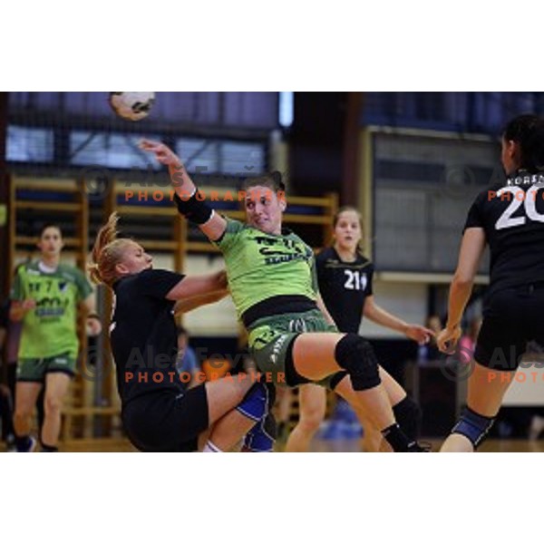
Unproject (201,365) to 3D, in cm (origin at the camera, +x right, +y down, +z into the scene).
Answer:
(-68, 90, 2030)

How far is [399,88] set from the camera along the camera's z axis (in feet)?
42.4

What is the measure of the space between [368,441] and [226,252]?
3.06 metres

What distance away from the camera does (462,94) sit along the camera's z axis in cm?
2262

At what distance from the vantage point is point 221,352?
74.3 feet

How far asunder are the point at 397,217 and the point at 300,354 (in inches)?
542

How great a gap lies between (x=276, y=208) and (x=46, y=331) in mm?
4338

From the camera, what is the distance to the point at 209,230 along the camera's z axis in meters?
9.45

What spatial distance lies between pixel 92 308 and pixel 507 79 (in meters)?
3.48

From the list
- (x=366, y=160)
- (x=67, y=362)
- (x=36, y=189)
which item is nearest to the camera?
(x=67, y=362)

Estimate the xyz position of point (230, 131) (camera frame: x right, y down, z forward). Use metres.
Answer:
(-0.43, -1.48, 22.21)

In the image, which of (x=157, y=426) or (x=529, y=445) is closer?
(x=157, y=426)

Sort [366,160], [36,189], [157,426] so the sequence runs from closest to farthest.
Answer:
[157,426]
[36,189]
[366,160]

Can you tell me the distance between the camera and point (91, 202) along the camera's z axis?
62.5 feet

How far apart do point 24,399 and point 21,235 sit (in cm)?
525

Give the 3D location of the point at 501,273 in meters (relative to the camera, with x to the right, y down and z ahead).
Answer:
(0.94, 0.01, 8.58)

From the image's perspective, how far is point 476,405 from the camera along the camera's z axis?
8.60 m

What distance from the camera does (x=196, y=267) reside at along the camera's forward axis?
22.1 m

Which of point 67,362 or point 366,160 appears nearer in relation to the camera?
point 67,362

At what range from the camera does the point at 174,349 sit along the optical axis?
899 cm

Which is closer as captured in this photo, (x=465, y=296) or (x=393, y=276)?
(x=465, y=296)

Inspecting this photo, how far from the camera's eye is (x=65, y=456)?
9.10 meters

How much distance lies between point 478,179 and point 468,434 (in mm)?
12087
